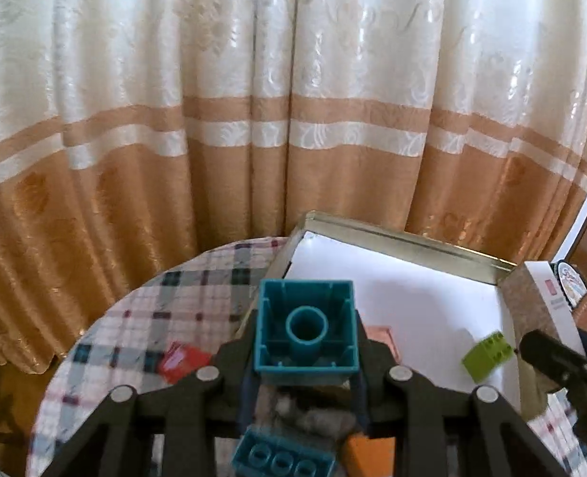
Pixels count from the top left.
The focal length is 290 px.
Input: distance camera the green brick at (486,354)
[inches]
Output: 8.0 inches
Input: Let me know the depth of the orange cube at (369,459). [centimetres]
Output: 15.0 centimetres
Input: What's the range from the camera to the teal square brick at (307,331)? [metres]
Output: 0.108 metres
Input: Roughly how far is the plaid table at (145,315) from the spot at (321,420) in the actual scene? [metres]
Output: 0.204 metres
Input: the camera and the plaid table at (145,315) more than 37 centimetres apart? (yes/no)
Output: no
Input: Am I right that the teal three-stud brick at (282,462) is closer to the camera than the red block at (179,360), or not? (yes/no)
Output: yes
